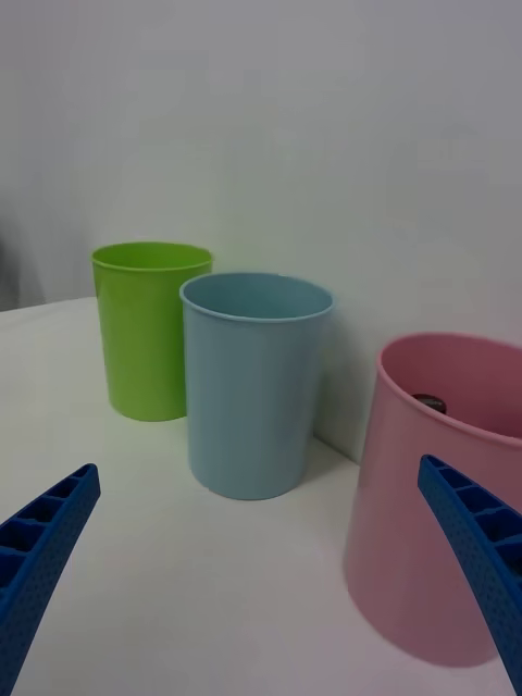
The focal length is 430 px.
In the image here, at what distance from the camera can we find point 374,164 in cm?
43.5

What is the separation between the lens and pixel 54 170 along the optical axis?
3.557ft

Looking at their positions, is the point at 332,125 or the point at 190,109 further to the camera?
the point at 190,109

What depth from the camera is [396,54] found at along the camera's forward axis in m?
0.391

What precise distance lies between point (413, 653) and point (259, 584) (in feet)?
0.447

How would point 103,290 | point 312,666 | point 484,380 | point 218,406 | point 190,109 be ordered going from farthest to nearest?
point 190,109, point 103,290, point 218,406, point 484,380, point 312,666

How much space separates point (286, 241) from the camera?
0.551m

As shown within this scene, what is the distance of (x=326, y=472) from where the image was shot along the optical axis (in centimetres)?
53.3

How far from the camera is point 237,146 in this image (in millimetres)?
571

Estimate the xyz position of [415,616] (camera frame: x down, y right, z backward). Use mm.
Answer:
(203, 122, -324)

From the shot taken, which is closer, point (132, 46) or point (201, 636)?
point (201, 636)

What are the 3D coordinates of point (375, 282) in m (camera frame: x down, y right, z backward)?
(-0.076, 0.131, -0.470)

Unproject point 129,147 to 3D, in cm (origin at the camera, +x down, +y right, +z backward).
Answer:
(-37.6, -23.3, -78.2)

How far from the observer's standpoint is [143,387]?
1.914 ft

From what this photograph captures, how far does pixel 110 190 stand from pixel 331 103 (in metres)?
0.579

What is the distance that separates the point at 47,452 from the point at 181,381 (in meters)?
0.190

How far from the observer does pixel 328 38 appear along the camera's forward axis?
43.6cm

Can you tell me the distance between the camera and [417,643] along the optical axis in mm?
333

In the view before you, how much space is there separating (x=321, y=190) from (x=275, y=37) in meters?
0.182

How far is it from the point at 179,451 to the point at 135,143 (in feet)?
1.842

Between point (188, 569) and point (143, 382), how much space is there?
0.854 feet

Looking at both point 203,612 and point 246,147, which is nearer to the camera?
point 203,612

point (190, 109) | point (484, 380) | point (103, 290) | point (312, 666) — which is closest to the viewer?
point (312, 666)
